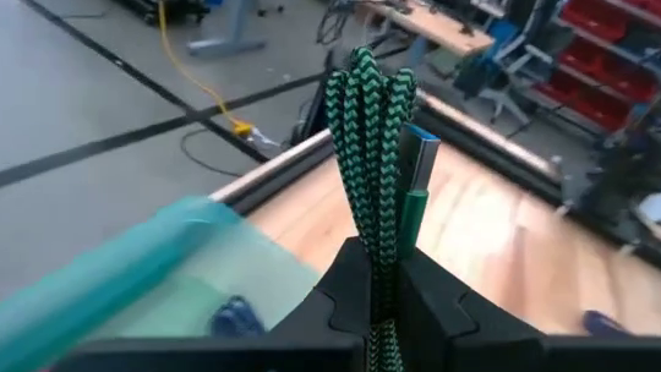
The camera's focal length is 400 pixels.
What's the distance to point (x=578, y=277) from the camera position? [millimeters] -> 486 mm
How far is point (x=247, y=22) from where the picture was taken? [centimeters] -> 335.7 cm
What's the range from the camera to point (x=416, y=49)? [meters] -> 2.053 m
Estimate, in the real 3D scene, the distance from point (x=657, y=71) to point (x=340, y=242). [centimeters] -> 434.0 cm
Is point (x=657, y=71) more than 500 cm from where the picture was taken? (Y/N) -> N
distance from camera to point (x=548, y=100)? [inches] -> 150.1 in
